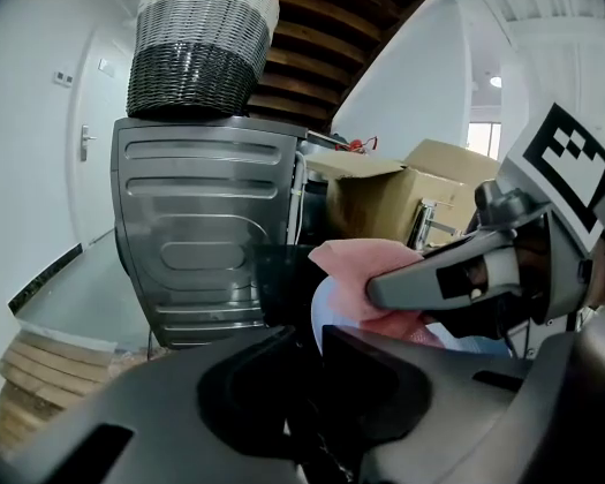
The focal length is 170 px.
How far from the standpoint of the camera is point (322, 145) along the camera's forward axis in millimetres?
1127

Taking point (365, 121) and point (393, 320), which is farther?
point (365, 121)

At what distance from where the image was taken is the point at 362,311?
13.5 cm

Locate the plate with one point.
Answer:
(316, 316)

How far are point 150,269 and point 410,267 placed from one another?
633mm

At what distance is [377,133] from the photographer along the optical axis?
136.9cm

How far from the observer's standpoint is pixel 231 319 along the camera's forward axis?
23.60 inches

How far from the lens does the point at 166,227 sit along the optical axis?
0.413 m

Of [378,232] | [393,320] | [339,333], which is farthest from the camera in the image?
[378,232]

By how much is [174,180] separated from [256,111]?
2069 millimetres

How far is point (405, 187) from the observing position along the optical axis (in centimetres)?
46.7

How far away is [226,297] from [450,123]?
1.534m

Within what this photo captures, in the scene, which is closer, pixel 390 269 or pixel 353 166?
pixel 390 269

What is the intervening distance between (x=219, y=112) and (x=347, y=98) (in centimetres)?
208.1

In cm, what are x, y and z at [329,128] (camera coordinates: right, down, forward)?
(35.0, -155.6, 211.8)

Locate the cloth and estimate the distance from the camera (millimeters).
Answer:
(361, 266), 139 millimeters

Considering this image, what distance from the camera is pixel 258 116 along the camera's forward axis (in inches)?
73.89

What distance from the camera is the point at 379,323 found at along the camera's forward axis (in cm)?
12.8

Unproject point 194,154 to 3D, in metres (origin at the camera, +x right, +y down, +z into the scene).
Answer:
(-0.272, -0.218, 0.373)
